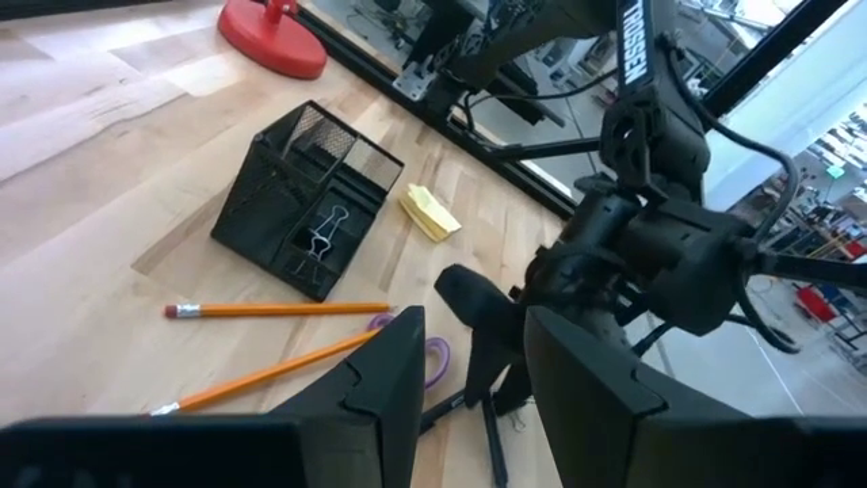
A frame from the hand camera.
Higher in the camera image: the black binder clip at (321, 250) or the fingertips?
the black binder clip at (321, 250)
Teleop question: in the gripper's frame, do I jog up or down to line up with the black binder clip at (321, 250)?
down
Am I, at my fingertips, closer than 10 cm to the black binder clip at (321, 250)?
no
